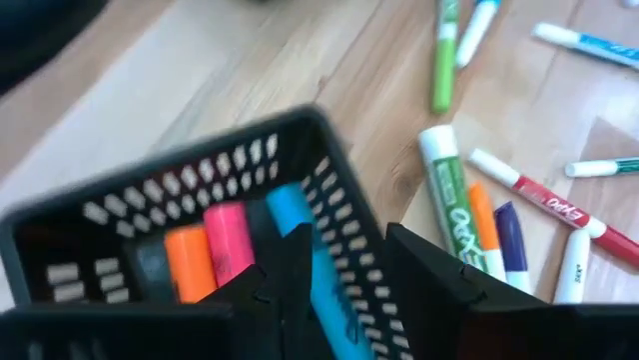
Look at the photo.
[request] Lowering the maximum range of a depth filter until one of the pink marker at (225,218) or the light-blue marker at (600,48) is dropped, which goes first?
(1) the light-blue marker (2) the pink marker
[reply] 1
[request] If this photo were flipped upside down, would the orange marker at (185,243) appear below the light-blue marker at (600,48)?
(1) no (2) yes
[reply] 1
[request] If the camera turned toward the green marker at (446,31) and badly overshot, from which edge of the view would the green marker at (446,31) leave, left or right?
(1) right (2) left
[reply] 2
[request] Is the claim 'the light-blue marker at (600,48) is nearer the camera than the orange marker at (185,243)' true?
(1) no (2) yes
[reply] 1
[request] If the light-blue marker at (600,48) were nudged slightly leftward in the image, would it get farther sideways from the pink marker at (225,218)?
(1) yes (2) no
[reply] 2
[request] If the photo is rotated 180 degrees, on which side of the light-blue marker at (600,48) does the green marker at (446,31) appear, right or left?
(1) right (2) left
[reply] 1
